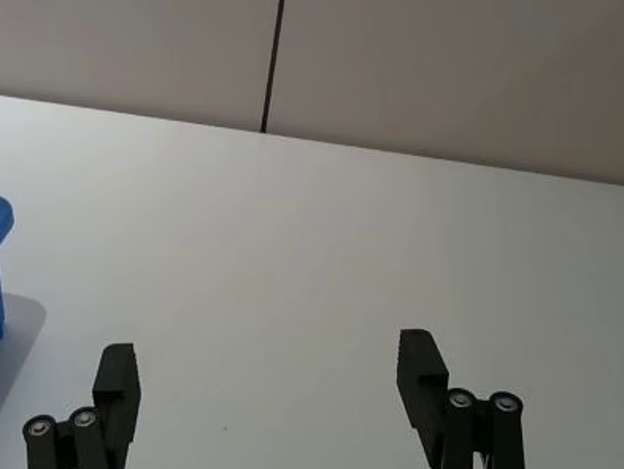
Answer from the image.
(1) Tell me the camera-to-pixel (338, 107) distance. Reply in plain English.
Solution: 20.6 inches.
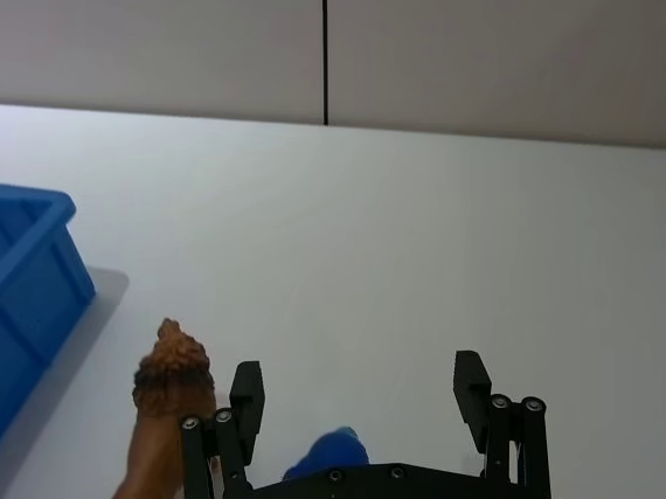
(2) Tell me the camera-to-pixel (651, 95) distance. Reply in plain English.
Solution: 16.8 inches.
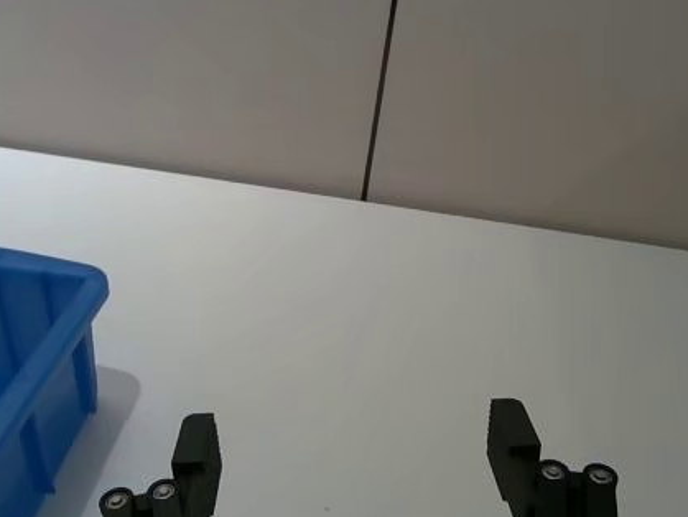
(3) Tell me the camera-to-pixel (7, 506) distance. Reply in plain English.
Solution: 9.3 inches.
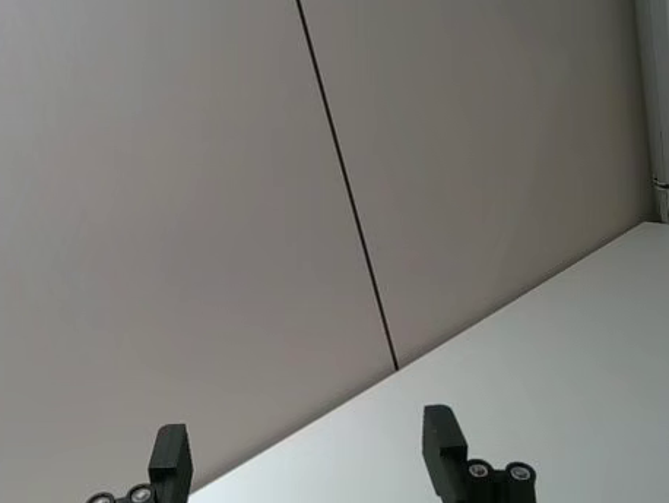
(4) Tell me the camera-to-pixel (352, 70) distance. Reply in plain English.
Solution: 21.2 inches.
